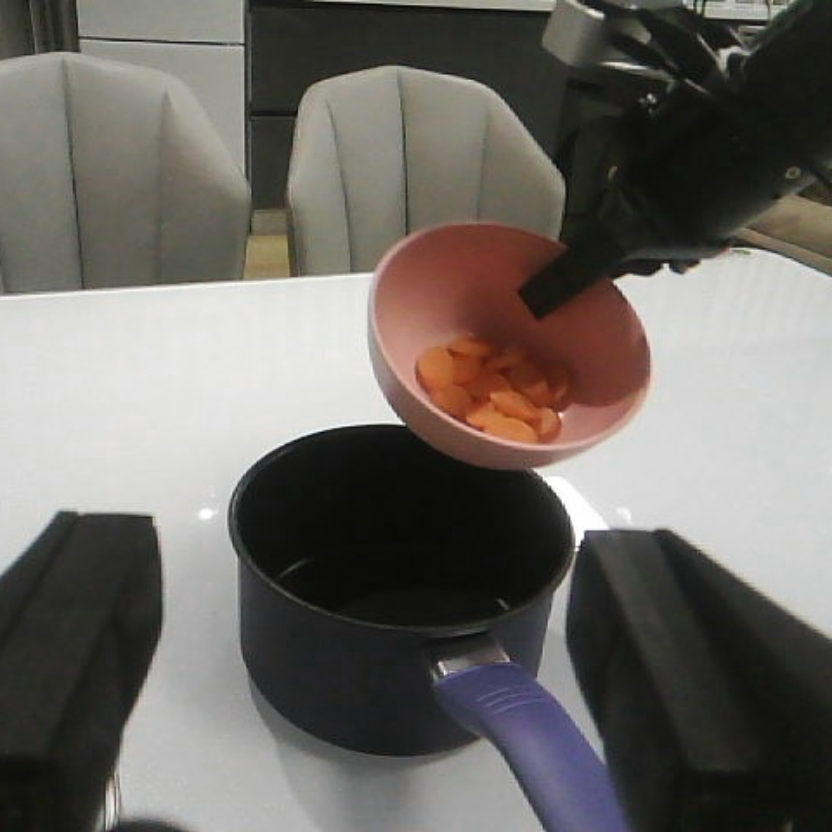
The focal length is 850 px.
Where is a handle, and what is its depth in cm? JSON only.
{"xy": [494, 701], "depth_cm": 31.5}
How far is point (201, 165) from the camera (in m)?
1.244
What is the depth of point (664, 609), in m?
0.099
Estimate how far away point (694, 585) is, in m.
0.100
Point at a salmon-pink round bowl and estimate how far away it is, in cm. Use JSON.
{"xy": [448, 281], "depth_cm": 43.0}
